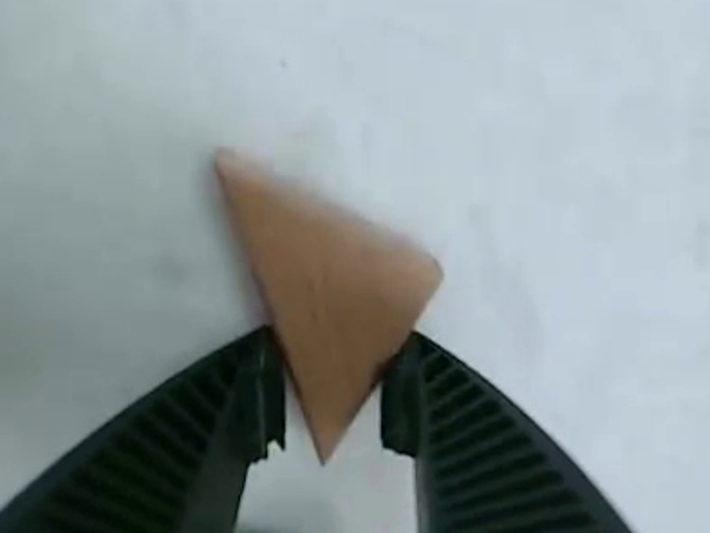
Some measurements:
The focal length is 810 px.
From this vantage point, how far off is point (49, 280)? Tell me briefly. -> 11.5 centimeters from the camera.
how far point (423, 208) from the tan triangle located at (331, 277)
Tell me briefly. -> Around 1.6 centimeters, point to point.
Give me the range from the camera to the tan triangle located at (331, 277). Tell me briefly. -> 11.5 centimeters, roughly.
What is the distance between the camera and point (223, 127)? Tell me briefly. -> Around 10.7 centimeters.
Tell me the distance between point (660, 282) and point (49, 280). Tell me briefly. -> Best guess: 8.7 centimeters.
